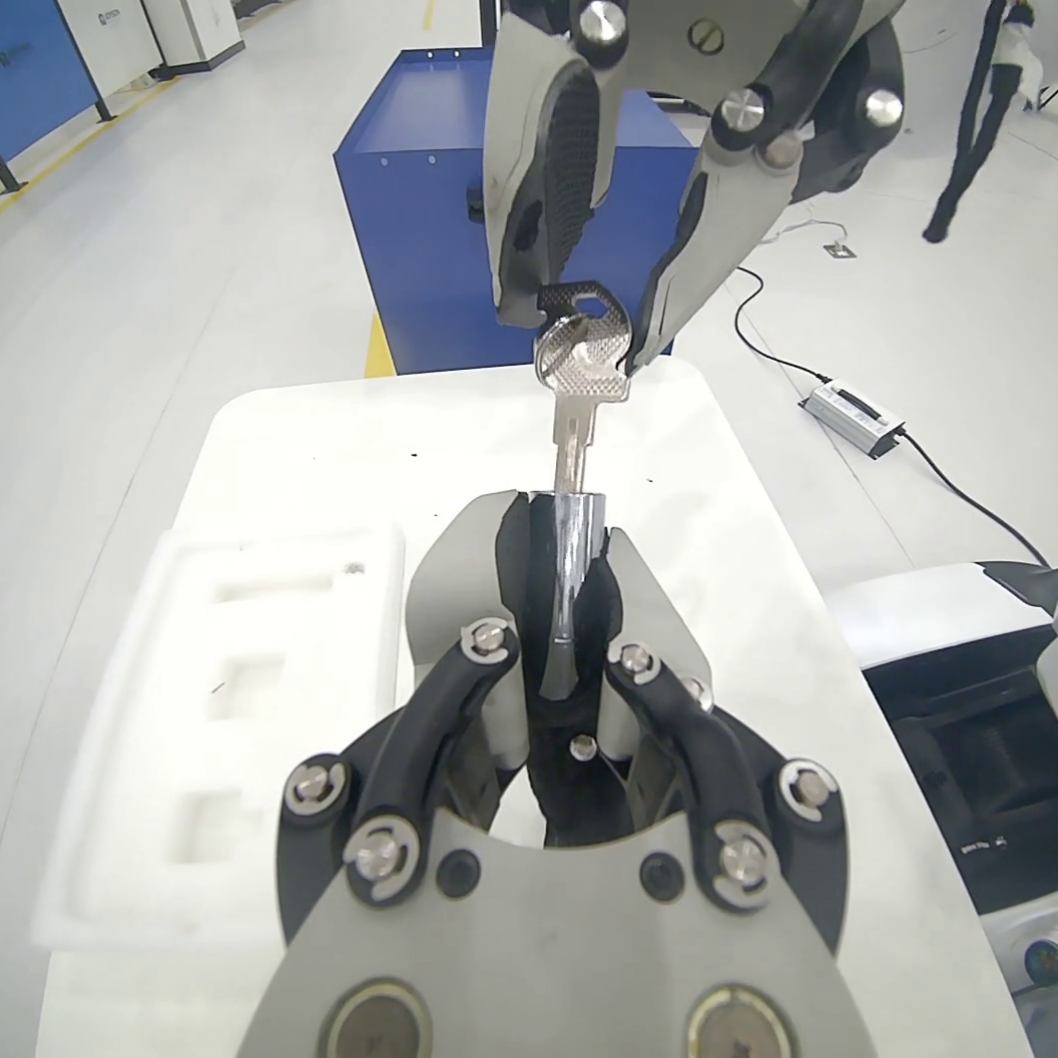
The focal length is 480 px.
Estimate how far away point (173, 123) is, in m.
3.20
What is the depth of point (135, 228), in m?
2.19
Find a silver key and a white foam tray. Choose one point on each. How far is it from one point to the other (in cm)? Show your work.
Silver key: at (577, 399), depth ≈ 11.7 cm
White foam tray: at (132, 721), depth ≈ 31.7 cm
Gap across the image ≈ 34.4 cm
Depth gap = 31.7 - 11.7 = 20.0 cm
Total distance = sqrt(gap across the image^2 + depth gap^2) = sqrt(34.4^2 + 20.0^2) = 39.8 cm
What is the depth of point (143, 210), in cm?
231.7
